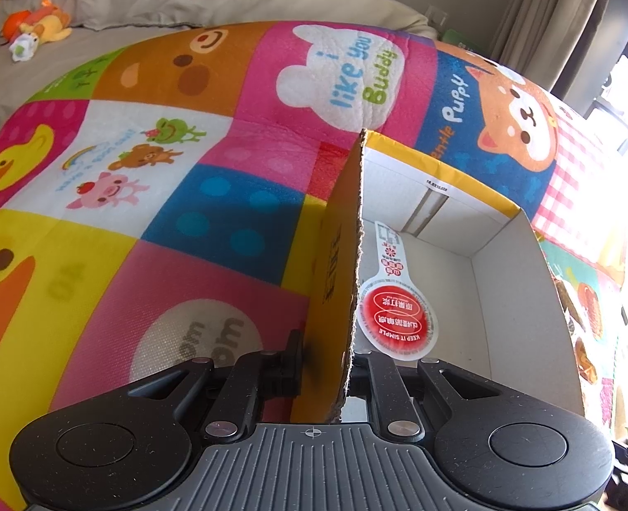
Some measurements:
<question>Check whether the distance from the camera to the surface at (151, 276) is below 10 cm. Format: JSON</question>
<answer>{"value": false}</answer>
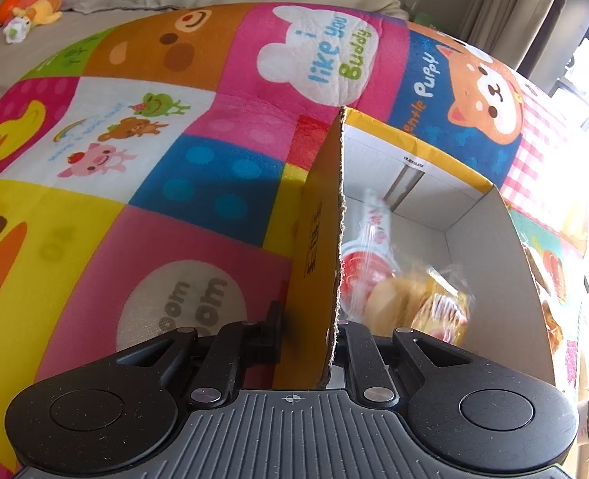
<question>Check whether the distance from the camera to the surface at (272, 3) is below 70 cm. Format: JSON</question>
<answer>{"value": true}</answer>
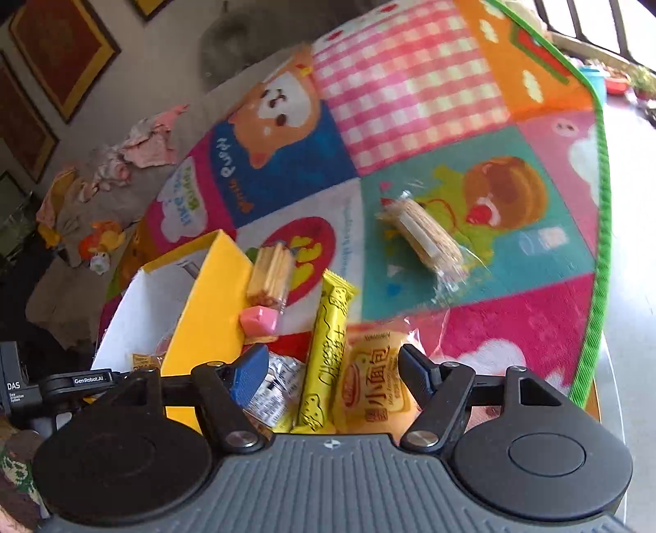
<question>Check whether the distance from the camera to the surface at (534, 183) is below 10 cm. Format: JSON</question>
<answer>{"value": false}</answer>
